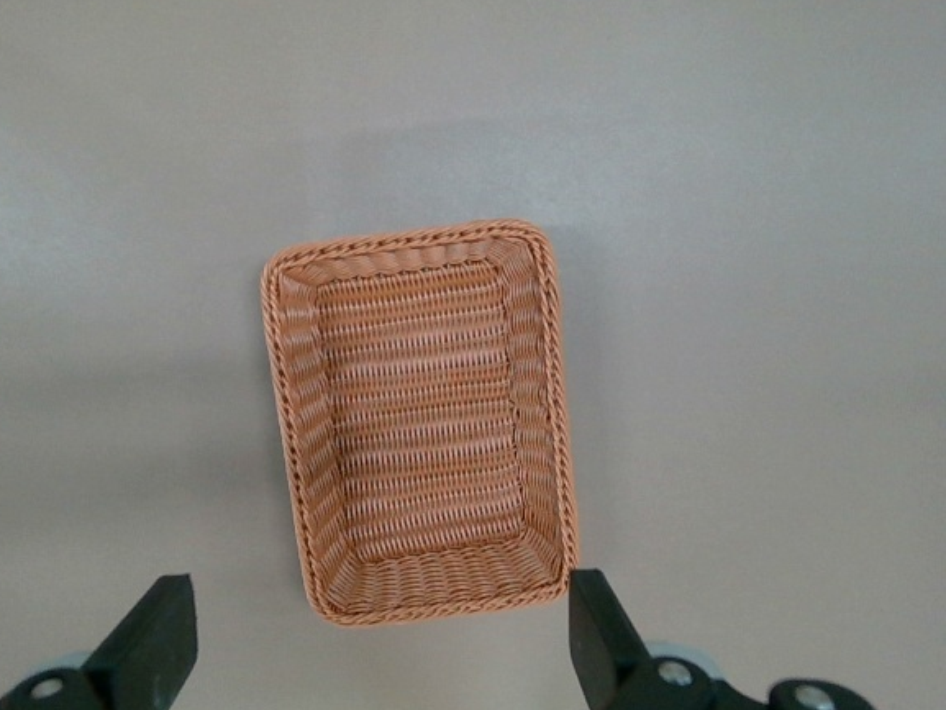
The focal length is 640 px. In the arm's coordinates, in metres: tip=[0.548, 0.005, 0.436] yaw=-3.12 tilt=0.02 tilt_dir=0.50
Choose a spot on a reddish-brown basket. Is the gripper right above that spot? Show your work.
Reddish-brown basket: pixel (415, 340)
Where the gripper would land: (417, 359)
Error right in the picture ≈ -0.001 m
Error up in the picture ≈ 0.017 m
Picture right, in the arm's axes = (cos(yaw), sin(yaw)) = (cos(-3.12), sin(-3.12)) = (-1.000, -0.022)
Picture up, in the arm's axes = (-sin(yaw), cos(yaw)) = (0.022, -1.000)
Move = error right × picture right + error up × picture up = -0.001 × (-1.000, -0.022) + 0.017 × (0.022, -1.000) = (0.001, -0.017) m
Goal = tip + move = (0.548, 0.005) + (0.001, -0.017) = (0.549, -0.012) m
Length of the move = √(0.001² + (-0.017)²) = 0.017 m
Lined up (within 0.02 m)? 0.017 < 0.02, so yes
